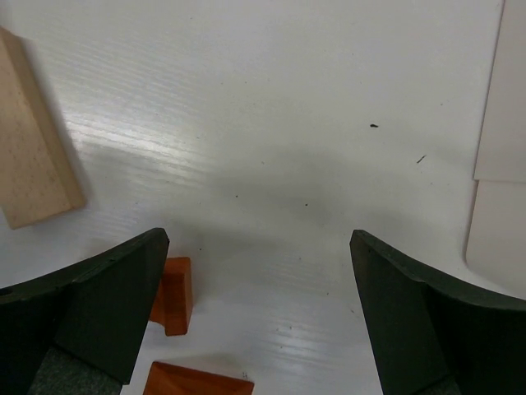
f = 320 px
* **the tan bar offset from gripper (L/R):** left by 10.3 cm
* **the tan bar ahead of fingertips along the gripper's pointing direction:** 3.0 cm
